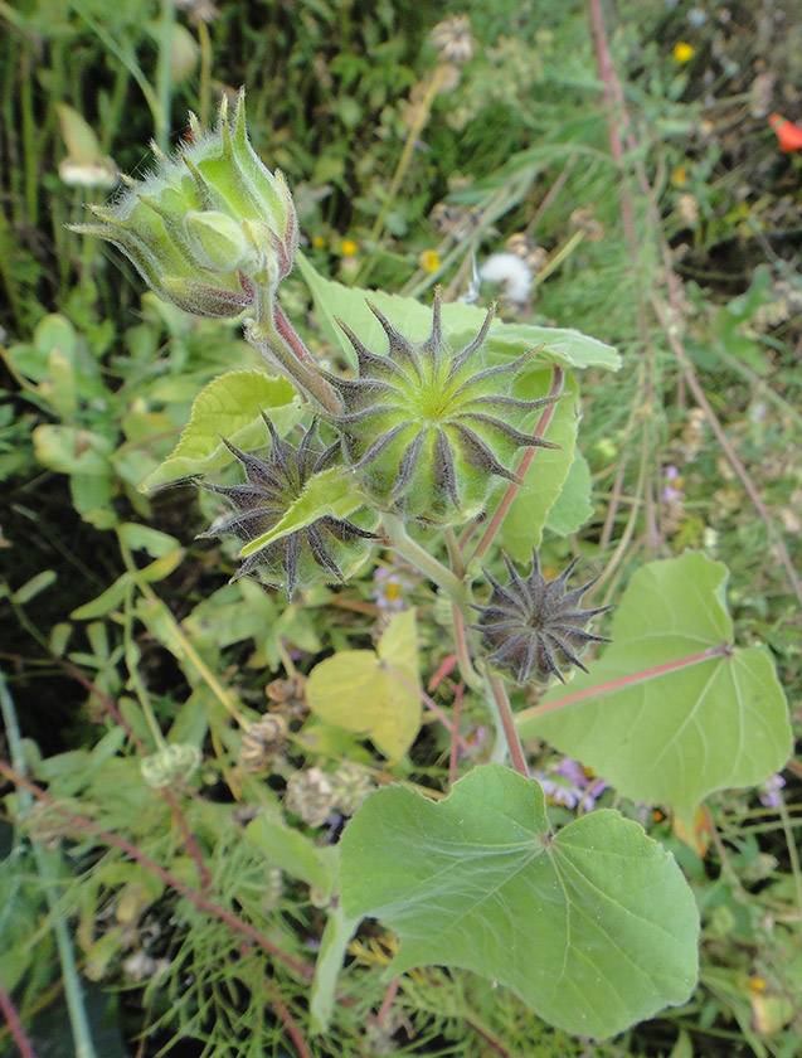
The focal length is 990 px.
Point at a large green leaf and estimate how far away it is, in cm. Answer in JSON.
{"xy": [526, 898], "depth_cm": 12.9}
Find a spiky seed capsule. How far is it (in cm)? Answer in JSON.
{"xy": [432, 425], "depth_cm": 9.9}
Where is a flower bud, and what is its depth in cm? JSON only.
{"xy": [207, 221], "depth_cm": 8.7}
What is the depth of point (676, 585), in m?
0.17
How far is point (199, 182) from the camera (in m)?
0.09
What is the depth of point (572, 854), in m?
0.13
